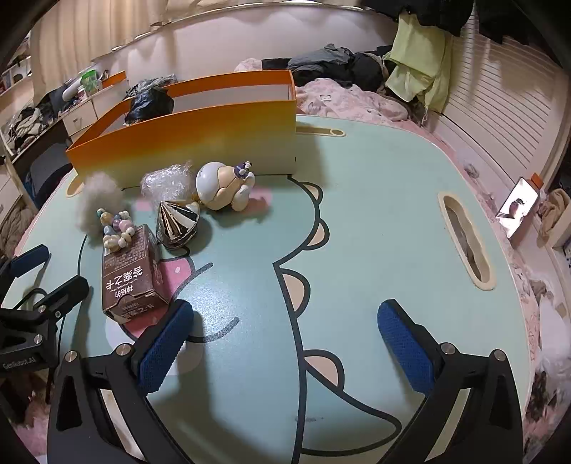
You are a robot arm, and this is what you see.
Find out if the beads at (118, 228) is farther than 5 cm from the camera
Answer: Yep
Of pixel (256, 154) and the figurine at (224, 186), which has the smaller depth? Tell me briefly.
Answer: The figurine at (224, 186) is in front.
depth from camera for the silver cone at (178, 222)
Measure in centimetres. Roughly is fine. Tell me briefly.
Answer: Looks like 12 cm.
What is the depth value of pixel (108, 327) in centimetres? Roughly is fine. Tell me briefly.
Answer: It's 10 cm away.
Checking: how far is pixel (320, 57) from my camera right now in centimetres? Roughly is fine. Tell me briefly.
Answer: 76 cm from the camera.
